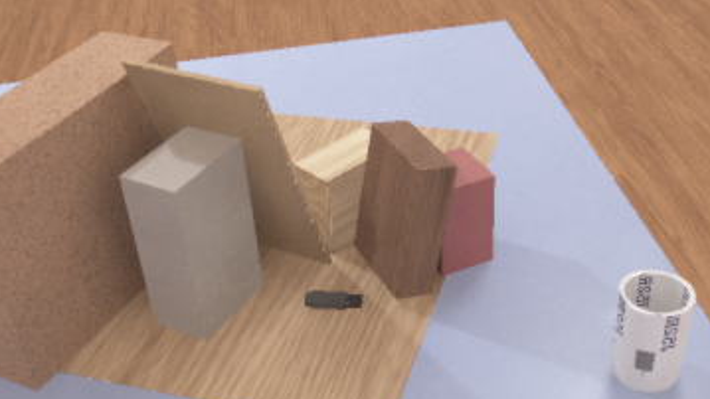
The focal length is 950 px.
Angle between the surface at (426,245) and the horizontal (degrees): 90
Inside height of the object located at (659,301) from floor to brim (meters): 0.07
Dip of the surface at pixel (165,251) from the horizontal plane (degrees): 90
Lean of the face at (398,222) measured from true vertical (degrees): 12
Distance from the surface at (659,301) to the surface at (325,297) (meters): 0.24
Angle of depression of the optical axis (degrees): 34
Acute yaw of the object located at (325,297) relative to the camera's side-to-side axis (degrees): 8
